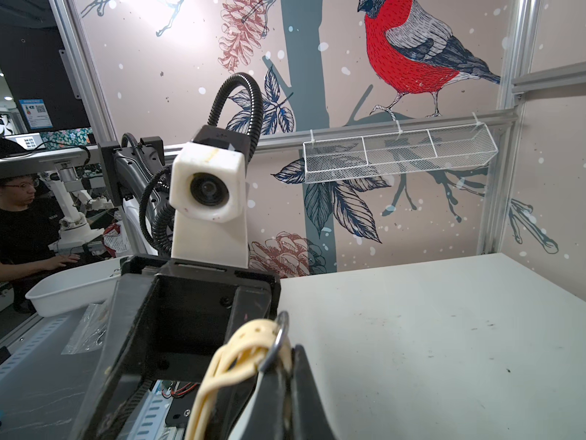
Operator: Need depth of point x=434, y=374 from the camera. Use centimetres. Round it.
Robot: 41 cm
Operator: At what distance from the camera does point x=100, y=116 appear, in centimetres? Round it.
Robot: 59 cm
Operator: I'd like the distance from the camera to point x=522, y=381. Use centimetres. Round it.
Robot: 39 cm
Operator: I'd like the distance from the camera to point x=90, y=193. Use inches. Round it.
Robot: 43 in
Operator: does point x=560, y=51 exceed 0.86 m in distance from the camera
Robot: no
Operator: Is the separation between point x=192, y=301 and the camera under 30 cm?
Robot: yes
